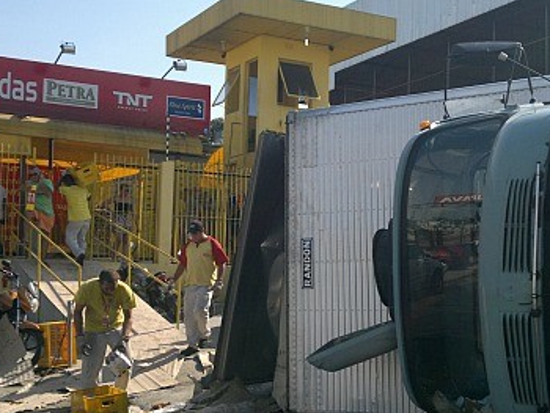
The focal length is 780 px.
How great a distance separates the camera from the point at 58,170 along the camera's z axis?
55.1ft

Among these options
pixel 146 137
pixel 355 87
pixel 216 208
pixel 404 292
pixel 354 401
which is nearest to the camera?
pixel 404 292

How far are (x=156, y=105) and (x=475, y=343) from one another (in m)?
15.0

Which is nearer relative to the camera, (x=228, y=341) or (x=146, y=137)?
(x=228, y=341)

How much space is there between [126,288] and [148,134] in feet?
33.1

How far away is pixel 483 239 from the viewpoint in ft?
14.2

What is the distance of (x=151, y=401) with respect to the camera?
8520mm

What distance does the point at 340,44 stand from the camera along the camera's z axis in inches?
740

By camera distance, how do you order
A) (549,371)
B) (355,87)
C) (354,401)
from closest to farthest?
1. (549,371)
2. (354,401)
3. (355,87)

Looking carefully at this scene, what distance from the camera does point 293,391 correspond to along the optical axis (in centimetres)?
707

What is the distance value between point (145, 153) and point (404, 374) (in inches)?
560

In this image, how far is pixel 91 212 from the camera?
14.9m

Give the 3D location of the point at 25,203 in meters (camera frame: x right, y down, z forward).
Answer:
(-4.42, -0.06, 13.59)

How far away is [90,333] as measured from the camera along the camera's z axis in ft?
27.1

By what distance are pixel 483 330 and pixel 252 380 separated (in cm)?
425

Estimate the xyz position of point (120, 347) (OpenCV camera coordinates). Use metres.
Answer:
(-1.67, 1.53, 8.28)

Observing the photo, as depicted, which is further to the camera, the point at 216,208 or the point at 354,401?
the point at 216,208

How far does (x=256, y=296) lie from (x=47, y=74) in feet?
36.8

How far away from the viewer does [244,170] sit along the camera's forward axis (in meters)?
16.2

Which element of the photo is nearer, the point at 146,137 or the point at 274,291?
the point at 274,291

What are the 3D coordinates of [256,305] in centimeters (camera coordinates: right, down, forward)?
(-19, 102, 800)

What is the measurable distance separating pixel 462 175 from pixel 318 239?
241 centimetres

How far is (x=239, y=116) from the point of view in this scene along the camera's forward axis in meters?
18.3
